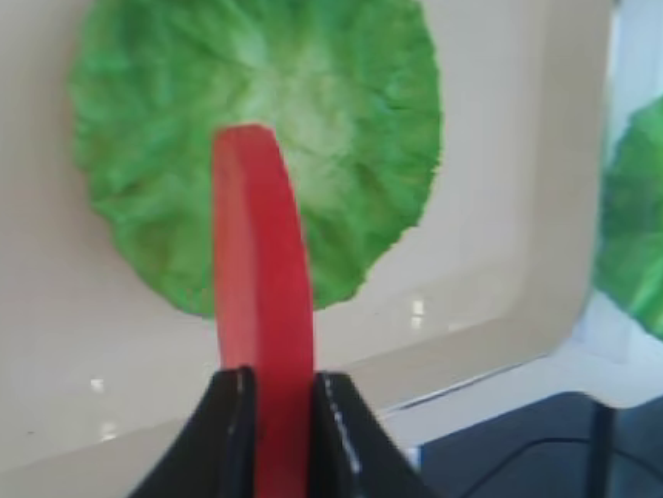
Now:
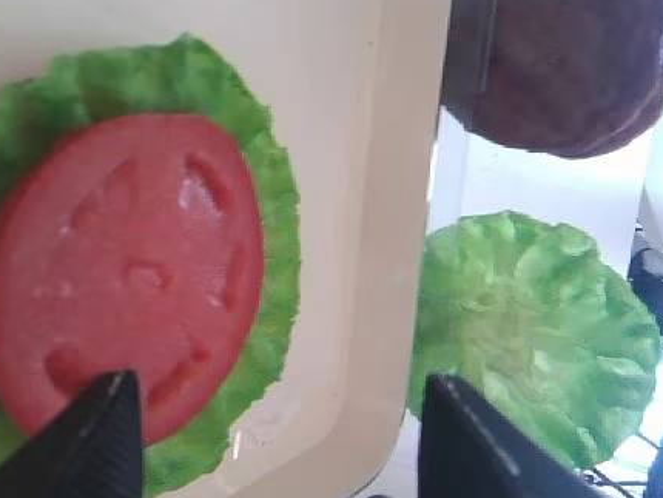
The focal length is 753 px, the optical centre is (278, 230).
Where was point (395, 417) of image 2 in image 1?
[579, 294]
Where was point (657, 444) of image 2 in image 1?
out of view
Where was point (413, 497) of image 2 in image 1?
[631, 400]
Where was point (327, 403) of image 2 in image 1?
[507, 278]
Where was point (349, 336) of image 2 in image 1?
[530, 213]
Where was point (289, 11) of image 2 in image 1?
out of view
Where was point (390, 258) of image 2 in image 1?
[571, 128]
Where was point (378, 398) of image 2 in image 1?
[562, 275]
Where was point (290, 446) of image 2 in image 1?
[463, 314]
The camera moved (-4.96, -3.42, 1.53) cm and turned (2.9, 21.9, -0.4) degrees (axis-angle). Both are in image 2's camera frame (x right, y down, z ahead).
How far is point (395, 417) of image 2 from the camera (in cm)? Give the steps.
Same point in image 1: (579, 294)
Lens distortion: small
Without the rotation = (579, 294) rotated by (-2.9, -21.9, 0.4) degrees = (277, 328)
Parallax in x = 277 - 395 = -118 px
Pixels from centre = 277 - 278 = -1 px
Depth = (focal length * move right - pixels from centre * move ahead) / parallax = (753 * (-4.96) - (-1) * 1.53) / (-118) = (-3734.88 - (-1.53)) / (-118) = -3733.35 / (-118) = 31.6 cm
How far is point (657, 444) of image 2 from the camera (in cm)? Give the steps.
Same point in image 1: out of view, so can't triangulate
Estimated depth ~ 322.3 cm
